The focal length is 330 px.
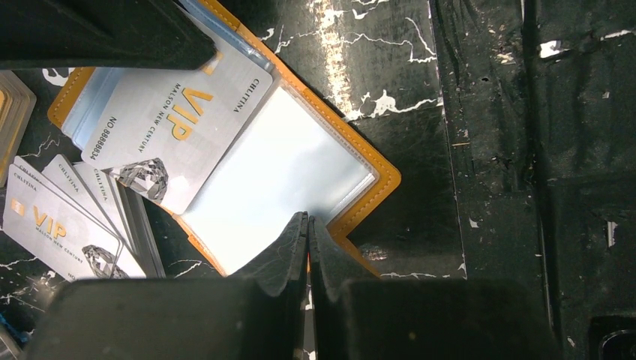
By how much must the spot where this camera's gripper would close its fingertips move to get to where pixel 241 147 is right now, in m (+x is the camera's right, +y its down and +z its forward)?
(-0.031, -0.035, 0.005)

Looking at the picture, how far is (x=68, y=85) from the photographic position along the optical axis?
160 millimetres

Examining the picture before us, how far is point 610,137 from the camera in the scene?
0.394ft

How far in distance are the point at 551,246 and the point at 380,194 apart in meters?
0.077

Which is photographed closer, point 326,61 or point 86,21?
point 86,21

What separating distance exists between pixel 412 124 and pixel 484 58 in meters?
0.037

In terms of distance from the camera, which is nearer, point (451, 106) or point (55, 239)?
point (451, 106)

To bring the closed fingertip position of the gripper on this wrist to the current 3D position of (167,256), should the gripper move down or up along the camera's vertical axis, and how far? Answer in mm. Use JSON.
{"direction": "down", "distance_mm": 28}

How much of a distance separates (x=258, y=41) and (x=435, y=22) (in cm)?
7.5

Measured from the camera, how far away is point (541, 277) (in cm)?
14.7

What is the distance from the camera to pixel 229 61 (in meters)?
0.140

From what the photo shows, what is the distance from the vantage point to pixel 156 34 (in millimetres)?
119

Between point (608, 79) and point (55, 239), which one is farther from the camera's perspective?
point (55, 239)

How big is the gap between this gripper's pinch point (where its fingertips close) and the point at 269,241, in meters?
0.027

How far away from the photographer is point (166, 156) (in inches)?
6.13

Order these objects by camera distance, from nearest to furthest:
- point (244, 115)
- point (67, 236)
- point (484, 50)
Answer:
point (484, 50), point (244, 115), point (67, 236)

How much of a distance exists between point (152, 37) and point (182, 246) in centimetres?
12.0

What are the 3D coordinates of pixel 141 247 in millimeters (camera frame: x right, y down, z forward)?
(-100, 38, 189)

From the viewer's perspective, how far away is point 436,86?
0.131 m

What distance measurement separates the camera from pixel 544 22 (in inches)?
4.62

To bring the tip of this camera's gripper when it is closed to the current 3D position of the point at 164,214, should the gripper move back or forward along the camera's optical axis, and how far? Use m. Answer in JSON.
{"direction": "forward", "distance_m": 0.042}

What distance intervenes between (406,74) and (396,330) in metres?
0.122

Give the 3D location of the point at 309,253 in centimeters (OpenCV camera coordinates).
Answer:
(-0.1, 2.5, 11.6)

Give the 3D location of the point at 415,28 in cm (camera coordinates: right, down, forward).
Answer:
(4.1, -6.1, 12.7)

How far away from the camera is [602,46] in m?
0.114

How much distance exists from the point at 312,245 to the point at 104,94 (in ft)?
0.400

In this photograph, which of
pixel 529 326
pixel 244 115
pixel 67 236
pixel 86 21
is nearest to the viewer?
pixel 529 326
